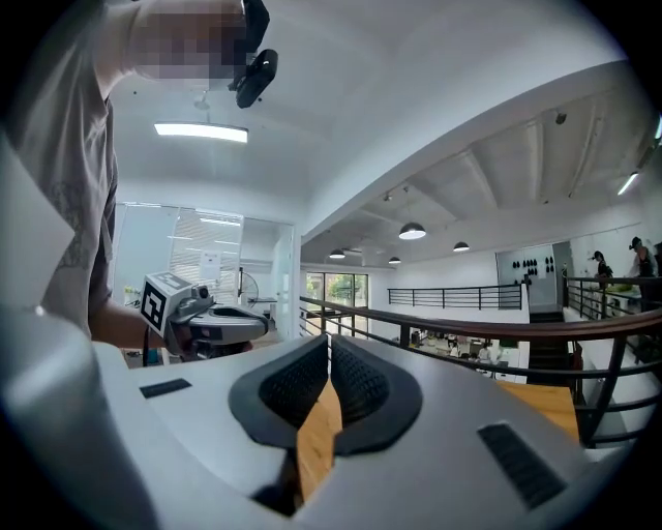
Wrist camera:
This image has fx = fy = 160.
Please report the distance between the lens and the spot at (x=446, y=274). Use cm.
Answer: About 564.9 cm.
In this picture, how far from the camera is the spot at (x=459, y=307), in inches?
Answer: About 198.8 in.
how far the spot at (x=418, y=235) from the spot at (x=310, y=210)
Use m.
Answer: About 2.099 m.
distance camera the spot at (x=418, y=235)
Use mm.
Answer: About 2791 mm.
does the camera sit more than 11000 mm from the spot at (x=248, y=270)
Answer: No.
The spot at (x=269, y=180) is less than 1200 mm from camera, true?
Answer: No.
